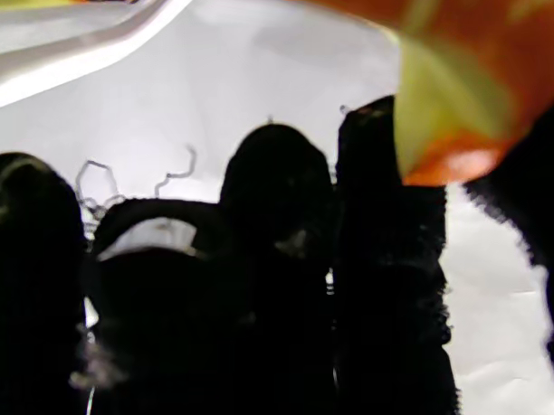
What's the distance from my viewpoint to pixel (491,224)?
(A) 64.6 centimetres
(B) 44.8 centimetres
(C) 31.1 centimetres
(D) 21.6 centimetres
A
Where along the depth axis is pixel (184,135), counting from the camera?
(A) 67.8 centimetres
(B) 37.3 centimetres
A
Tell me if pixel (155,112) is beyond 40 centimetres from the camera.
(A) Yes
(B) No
A
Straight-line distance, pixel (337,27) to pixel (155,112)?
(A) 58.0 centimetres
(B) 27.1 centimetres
B
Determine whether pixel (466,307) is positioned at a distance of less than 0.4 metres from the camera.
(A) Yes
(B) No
B
